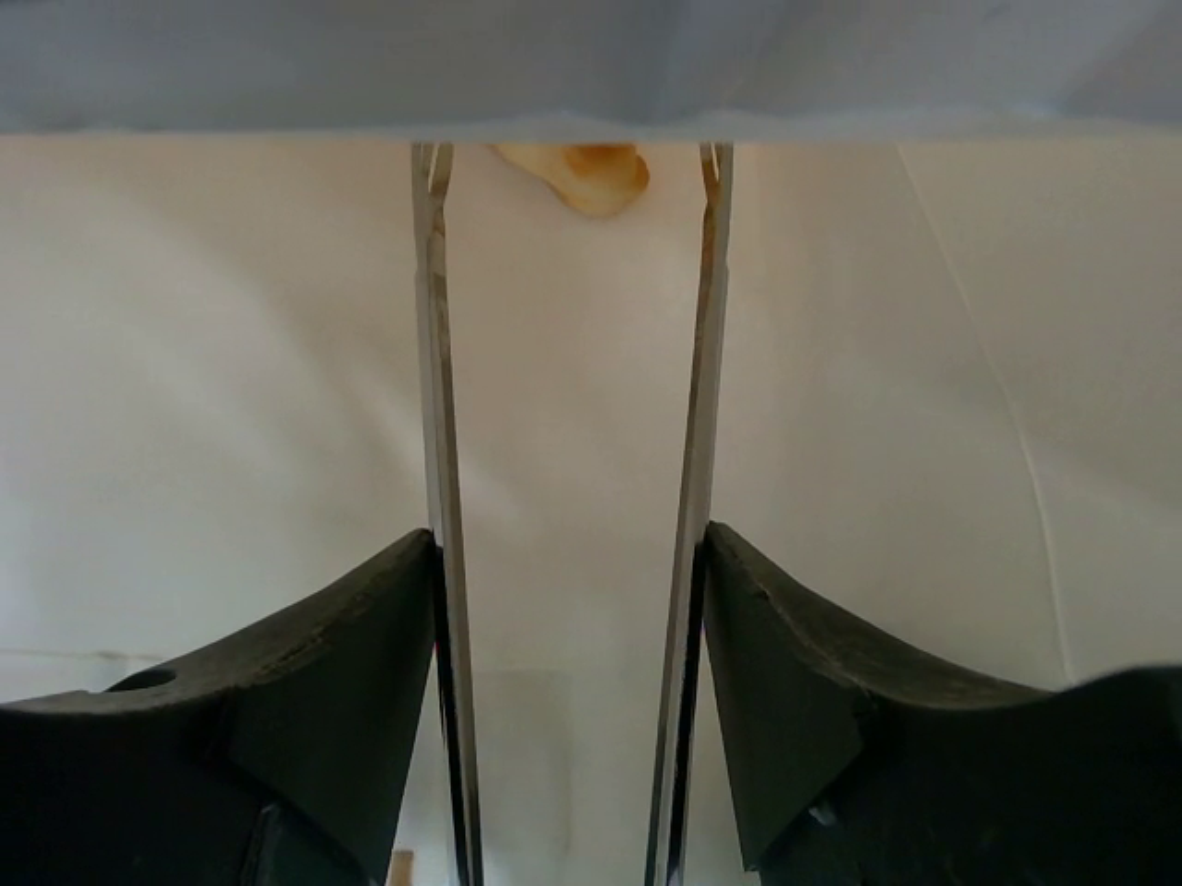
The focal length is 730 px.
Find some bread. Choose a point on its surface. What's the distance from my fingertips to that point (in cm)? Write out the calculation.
Where the fingertips would meet: at (568, 542), depth ≈ 14.9 cm
Bread: at (597, 179), depth ≈ 24.3 cm
Forward = object depth − fingertip depth = 24.3 − 14.9 = 9.4 cm
Right of the fingertips ≈ 0.6 cm
Down from the fingertips ≈ -10.9 cm
Distance = √(forward² + right² + down²) = √(9.4² + 0.6² + (-10.9)²) = 14.4 cm
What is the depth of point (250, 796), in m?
0.068
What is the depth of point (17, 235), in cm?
21.7
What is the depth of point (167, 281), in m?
0.224
